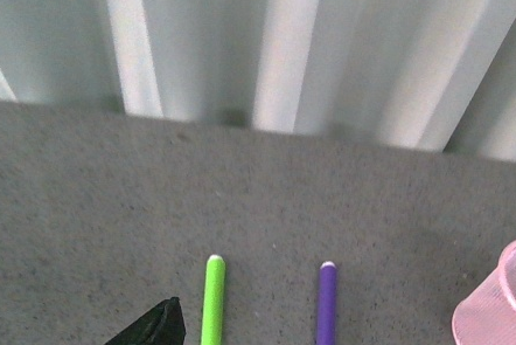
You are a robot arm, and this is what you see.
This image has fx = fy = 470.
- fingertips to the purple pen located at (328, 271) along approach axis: 0.267 m.
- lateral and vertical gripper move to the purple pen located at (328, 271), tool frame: 0.005 m to the left / 0.183 m down.
